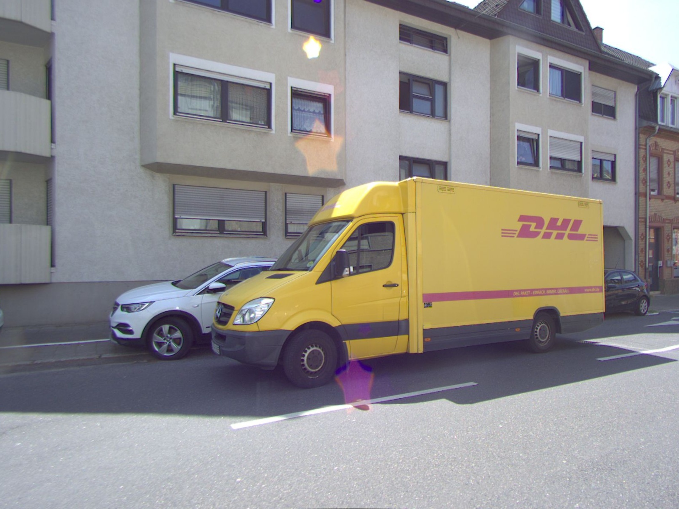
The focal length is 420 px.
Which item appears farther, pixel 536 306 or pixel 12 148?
pixel 12 148

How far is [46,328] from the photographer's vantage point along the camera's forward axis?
9.54 meters

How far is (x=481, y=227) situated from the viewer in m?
6.45

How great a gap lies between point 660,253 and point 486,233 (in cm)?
1918

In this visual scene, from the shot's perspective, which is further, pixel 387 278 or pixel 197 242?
pixel 197 242

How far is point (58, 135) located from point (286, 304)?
828 cm

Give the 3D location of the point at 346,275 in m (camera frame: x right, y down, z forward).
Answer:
(0.09, 0.27, 5.38)

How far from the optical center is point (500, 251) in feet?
21.7

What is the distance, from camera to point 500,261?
6610 millimetres

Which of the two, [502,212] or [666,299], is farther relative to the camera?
[666,299]

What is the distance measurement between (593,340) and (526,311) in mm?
2064

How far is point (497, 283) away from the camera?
6.56 m

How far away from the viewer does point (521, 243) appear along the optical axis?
6.87 m

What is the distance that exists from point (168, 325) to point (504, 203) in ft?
19.1

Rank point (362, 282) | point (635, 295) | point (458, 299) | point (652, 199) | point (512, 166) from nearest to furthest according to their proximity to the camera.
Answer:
point (362, 282) → point (458, 299) → point (635, 295) → point (512, 166) → point (652, 199)

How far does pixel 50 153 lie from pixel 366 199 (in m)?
8.28

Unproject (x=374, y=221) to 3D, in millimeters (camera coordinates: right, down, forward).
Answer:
(493, -439, 5767)

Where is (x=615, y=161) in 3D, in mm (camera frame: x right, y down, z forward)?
(12691, -4110, 18757)

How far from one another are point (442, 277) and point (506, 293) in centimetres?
137

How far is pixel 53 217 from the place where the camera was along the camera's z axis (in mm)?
9863

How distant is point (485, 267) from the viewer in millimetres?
6453

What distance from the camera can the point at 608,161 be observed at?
1878cm

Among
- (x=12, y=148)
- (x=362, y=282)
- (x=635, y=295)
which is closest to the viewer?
(x=362, y=282)
